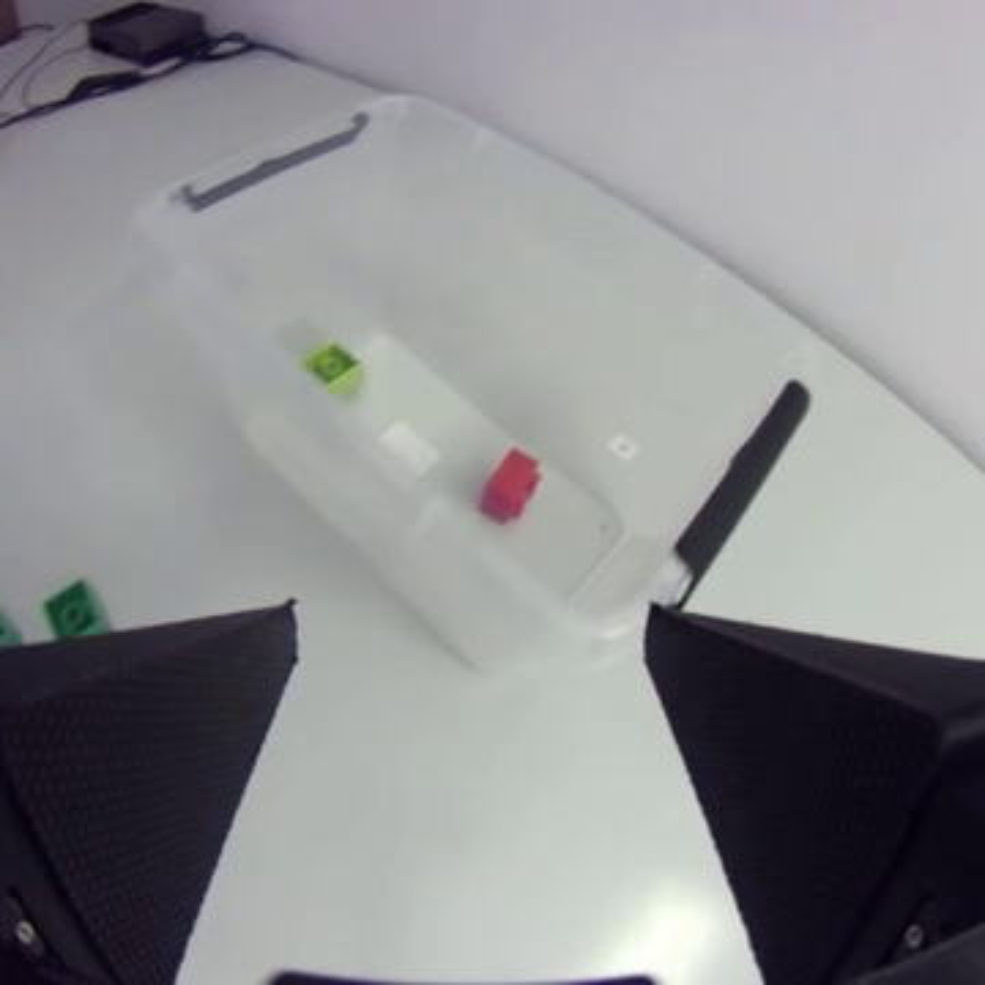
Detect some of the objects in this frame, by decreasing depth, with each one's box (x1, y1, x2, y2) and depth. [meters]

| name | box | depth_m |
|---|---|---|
| lime green toy brick | [304, 342, 364, 397] | 0.399 |
| clear plastic bin | [140, 96, 799, 670] | 0.395 |
| red toy brick | [479, 449, 539, 523] | 0.356 |
| lime green toy brick | [44, 580, 109, 638] | 0.290 |

